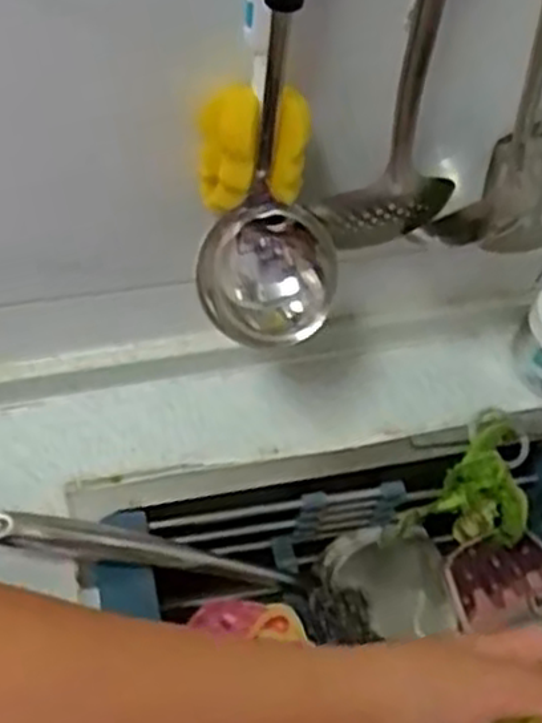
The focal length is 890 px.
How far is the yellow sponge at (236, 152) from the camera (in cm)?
50.6
